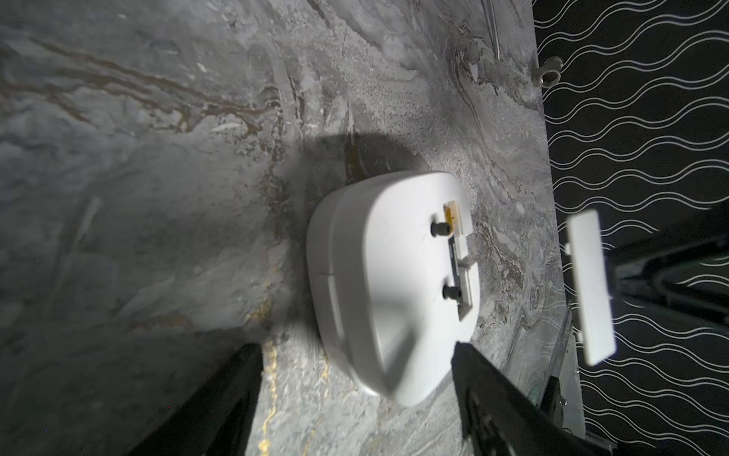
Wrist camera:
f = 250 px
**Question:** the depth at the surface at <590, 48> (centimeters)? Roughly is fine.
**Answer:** It's roughly 44 cm from the lens.

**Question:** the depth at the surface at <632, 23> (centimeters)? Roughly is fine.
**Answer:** It's roughly 40 cm from the lens.

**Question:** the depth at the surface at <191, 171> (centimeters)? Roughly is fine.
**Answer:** It's roughly 9 cm from the lens.

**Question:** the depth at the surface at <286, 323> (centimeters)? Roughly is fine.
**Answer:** It's roughly 11 cm from the lens.

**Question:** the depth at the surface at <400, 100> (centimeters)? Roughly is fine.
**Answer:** It's roughly 16 cm from the lens.

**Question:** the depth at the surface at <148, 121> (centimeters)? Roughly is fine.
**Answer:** It's roughly 8 cm from the lens.

